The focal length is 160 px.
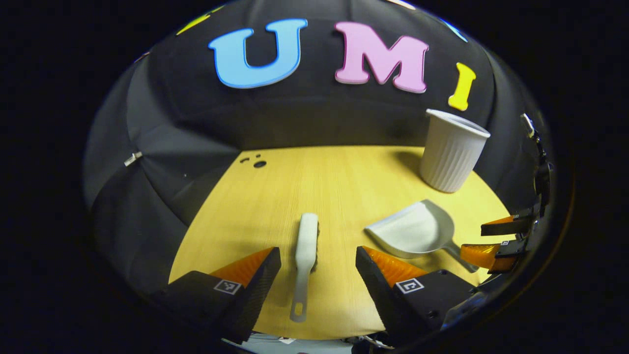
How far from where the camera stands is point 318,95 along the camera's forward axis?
1.547 ft

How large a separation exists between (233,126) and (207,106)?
0.159 metres

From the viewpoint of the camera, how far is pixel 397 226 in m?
0.321

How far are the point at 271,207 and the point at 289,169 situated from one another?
20.4 cm

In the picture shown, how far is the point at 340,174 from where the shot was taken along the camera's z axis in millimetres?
523

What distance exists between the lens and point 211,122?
52.4cm

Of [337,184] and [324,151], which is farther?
[324,151]

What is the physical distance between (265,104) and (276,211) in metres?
0.427

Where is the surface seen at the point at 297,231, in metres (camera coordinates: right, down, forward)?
(-0.040, 0.137, 0.346)

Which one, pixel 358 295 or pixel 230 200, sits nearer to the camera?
pixel 358 295

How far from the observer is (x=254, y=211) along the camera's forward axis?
0.403m

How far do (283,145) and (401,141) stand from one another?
54.6 cm

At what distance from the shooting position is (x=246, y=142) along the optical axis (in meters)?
0.645

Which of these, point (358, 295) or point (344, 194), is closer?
point (358, 295)

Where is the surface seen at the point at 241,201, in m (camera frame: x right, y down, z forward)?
(-0.221, 0.074, 0.439)

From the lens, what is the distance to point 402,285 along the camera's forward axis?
0.061 metres

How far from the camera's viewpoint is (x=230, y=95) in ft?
1.440

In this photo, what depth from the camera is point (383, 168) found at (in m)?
0.533

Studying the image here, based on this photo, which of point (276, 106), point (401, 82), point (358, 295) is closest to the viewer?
point (358, 295)

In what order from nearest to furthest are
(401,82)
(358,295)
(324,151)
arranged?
(358,295) → (401,82) → (324,151)

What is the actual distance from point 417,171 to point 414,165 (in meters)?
0.051

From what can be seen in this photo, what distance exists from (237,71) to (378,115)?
21.10 inches

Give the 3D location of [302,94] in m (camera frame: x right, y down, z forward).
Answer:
(-0.039, -0.334, 0.468)
